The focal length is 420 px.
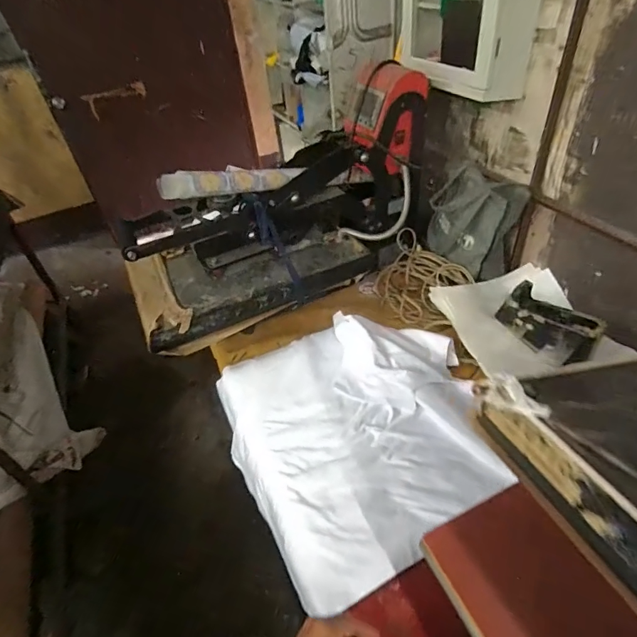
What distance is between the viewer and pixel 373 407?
2.707 feet

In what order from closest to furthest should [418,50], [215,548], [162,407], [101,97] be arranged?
[418,50]
[215,548]
[162,407]
[101,97]

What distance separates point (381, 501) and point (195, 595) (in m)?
1.200

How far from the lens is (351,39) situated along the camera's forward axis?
3.572ft

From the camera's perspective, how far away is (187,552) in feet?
5.114

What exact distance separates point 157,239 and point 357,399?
54.0 centimetres

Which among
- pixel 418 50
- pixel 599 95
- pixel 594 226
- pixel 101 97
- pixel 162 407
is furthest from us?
pixel 101 97

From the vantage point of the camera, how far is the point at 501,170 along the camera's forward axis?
1.049m

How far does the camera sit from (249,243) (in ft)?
3.255

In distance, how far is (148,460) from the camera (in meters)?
1.691

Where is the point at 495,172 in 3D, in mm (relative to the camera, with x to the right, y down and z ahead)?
(454, -374, 1066)

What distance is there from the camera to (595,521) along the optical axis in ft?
0.813

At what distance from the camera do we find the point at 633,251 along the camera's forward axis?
2.733 feet

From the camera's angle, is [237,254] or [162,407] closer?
[237,254]

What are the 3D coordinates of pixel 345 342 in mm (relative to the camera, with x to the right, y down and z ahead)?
(59, 52, 918)

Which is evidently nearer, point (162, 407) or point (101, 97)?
point (162, 407)

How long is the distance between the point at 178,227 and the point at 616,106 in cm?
89.2

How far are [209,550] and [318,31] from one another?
1745 mm

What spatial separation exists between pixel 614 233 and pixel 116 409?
1822 millimetres

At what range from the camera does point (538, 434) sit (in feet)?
0.911

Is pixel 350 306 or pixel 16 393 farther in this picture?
pixel 16 393

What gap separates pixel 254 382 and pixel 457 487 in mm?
446

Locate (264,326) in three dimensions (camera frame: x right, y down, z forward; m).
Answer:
(-0.134, 0.021, 1.028)
